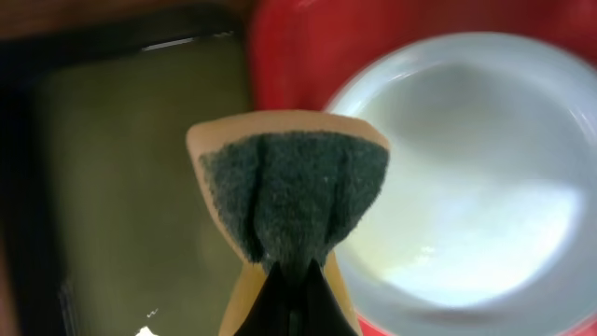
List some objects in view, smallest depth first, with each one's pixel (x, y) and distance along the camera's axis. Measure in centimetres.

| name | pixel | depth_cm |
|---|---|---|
| white bowl | [483, 218] | 19.3 |
| red tray | [302, 51] | 20.0 |
| black tray | [36, 269] | 22.4 |

